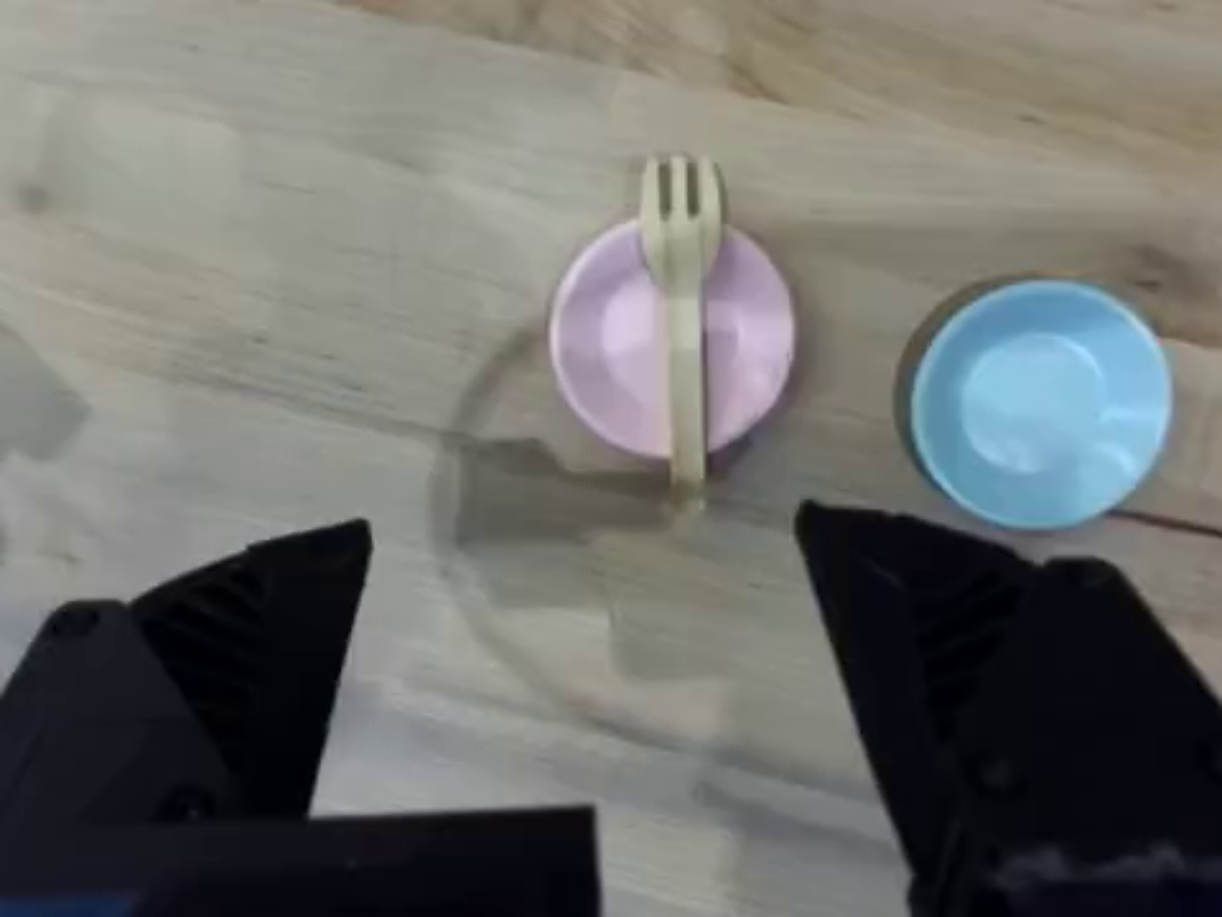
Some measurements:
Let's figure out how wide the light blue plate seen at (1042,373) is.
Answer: 78 mm
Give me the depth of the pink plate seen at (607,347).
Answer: 310 mm
